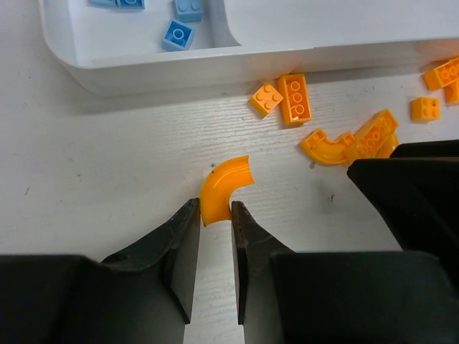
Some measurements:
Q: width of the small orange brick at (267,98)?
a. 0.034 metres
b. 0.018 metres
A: b. 0.018 metres
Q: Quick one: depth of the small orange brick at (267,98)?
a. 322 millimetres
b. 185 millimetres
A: b. 185 millimetres
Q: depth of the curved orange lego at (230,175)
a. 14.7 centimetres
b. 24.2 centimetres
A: a. 14.7 centimetres
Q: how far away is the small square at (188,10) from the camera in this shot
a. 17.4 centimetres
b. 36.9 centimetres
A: a. 17.4 centimetres
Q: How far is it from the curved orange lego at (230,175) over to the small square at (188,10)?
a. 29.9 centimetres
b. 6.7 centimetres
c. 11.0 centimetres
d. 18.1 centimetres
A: c. 11.0 centimetres
